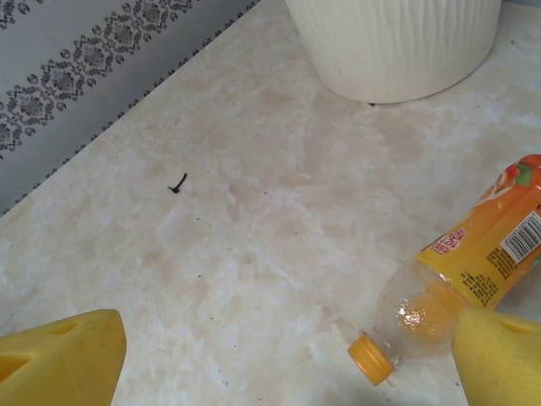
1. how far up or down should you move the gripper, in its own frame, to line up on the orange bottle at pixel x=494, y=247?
Down 7.7 cm.
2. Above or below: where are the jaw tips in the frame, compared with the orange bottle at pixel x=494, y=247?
Below.
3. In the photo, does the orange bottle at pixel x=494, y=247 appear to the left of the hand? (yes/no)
No.
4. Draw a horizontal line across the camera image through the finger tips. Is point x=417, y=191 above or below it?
Above.
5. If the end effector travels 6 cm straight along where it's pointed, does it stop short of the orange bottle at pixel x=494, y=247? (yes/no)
Yes.
